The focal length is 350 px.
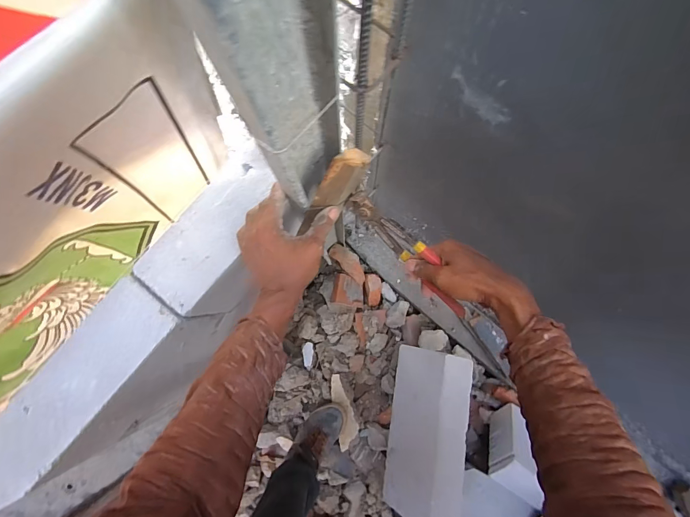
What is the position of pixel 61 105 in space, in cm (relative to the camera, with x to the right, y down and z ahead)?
(-23.4, -12.6, 29.2)

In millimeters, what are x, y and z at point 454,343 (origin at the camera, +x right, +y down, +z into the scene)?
(378, 295, 1195)

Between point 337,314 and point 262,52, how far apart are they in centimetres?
103.6

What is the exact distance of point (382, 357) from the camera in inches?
47.10

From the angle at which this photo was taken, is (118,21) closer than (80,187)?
Yes

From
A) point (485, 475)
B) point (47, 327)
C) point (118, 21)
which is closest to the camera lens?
point (118, 21)

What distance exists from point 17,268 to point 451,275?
1.689 ft

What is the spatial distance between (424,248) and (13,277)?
0.51 m

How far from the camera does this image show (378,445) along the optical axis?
1107mm

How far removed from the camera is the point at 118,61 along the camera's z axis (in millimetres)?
308

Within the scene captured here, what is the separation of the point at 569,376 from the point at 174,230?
0.49 meters

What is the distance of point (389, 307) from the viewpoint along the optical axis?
123.8cm

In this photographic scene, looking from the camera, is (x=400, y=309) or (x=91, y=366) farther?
(x=400, y=309)

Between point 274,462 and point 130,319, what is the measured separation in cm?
89.2

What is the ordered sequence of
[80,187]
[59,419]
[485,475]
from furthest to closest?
[485,475] > [59,419] > [80,187]

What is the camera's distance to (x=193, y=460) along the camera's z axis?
309mm

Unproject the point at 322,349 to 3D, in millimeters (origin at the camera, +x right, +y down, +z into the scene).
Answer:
(-77, 316, 1200)

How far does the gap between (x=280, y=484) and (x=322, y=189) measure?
32.40 inches

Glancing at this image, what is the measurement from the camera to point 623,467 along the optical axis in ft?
0.89

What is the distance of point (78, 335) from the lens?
1.569 ft

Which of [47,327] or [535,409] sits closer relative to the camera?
[535,409]

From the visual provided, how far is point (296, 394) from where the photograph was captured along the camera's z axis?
1185 millimetres

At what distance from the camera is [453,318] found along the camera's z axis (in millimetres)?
1151
